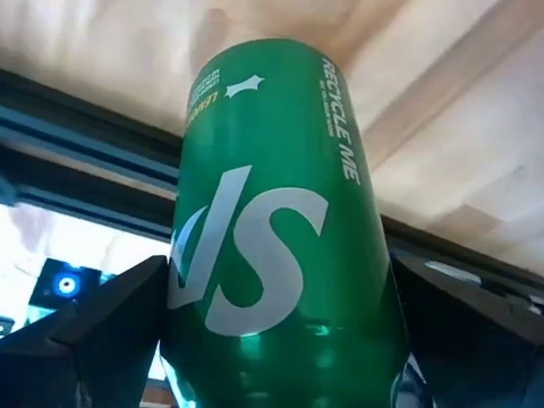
Prompt: Not the pixel distance, the real one: how far is the surface at (379, 98) from the green can at (271, 215)?
Response: 4.0 inches

Prompt: What depth does the camera see the surface at (295, 292) at?
Response: 3.1 inches

Prompt: How far does the camera sit from the green can at (271, 215)?
Response: 3.4 inches

Prompt: distance from camera to the surface at (379, 98)?
Response: 6.4 inches

Prompt: So how far is the surface at (288, 311) from the surface at (205, 269)?
Response: 0.9 inches

Prompt: I want to know how far the surface at (183, 268) is from the surface at (343, 52).
Response: 4.2 inches

Prompt: Say the depth of the surface at (286, 137).
Response: 3.9 inches

